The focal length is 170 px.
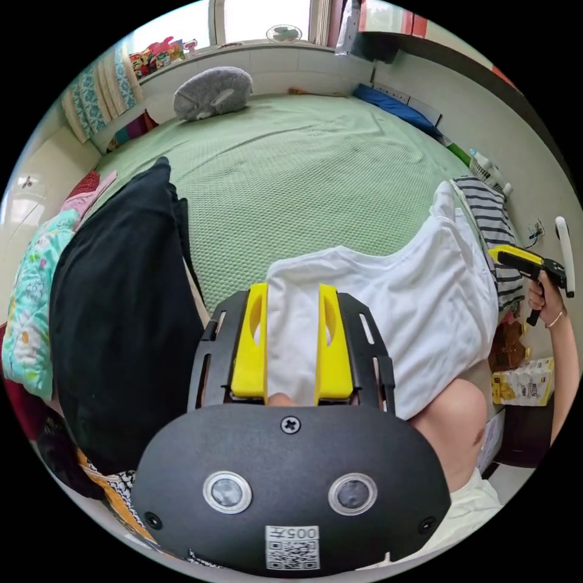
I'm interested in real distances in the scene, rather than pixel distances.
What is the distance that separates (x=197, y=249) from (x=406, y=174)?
608 mm

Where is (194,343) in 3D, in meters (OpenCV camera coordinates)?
(-0.115, 0.054, 0.173)

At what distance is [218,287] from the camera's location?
10.51 inches

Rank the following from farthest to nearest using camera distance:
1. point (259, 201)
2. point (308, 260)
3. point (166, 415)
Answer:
point (259, 201) > point (308, 260) > point (166, 415)

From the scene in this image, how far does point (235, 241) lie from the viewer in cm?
29.2

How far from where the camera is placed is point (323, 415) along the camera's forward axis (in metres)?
0.050

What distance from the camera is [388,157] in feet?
1.330

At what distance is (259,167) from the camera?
1.173 ft

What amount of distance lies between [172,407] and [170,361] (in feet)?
0.195

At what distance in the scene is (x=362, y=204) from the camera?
330 mm

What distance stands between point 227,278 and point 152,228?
141 millimetres

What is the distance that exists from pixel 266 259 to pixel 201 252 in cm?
12.4

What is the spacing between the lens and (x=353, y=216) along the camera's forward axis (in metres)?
0.321

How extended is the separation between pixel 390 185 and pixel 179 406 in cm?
61.3

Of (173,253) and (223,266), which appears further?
(223,266)

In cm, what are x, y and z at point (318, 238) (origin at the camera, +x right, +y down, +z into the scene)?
(4.4, -10.5, 30.2)

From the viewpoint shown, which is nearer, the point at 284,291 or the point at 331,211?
the point at 284,291

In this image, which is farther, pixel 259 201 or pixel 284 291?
pixel 259 201

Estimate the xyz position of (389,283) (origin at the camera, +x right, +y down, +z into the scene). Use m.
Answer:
(0.160, -0.022, 0.262)

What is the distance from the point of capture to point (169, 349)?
0.511ft

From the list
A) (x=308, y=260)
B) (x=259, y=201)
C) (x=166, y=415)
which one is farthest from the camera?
(x=259, y=201)

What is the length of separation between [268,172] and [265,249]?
229 millimetres

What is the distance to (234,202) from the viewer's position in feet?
1.039
